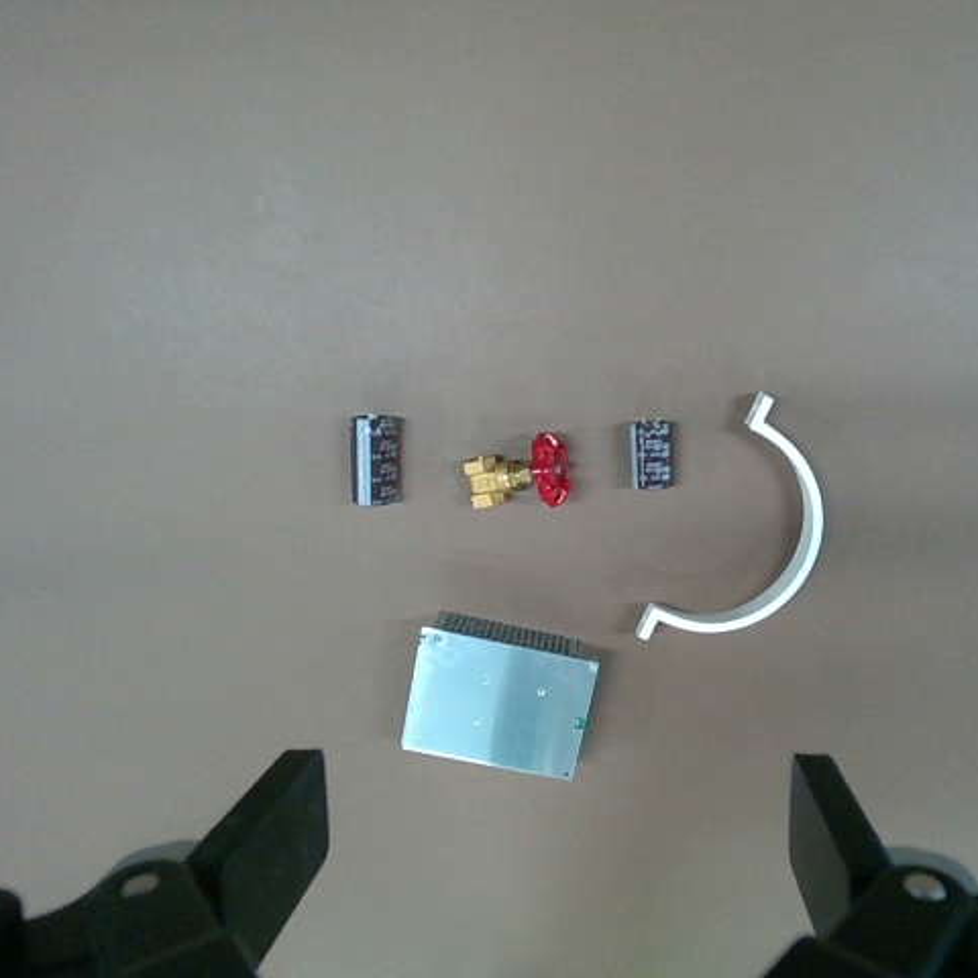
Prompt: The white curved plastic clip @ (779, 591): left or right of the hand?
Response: right

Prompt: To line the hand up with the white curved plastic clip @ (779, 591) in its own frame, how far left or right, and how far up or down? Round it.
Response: right 14 cm, down 4 cm

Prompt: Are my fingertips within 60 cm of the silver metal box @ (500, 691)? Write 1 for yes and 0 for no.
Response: 1

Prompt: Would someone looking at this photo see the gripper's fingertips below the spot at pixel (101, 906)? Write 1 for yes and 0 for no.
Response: 0

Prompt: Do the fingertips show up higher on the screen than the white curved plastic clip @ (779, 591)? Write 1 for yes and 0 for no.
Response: 0

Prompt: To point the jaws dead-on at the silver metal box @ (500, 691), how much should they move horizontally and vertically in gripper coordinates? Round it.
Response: left 7 cm, down 11 cm

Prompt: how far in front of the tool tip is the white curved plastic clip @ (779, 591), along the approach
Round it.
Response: 41 cm

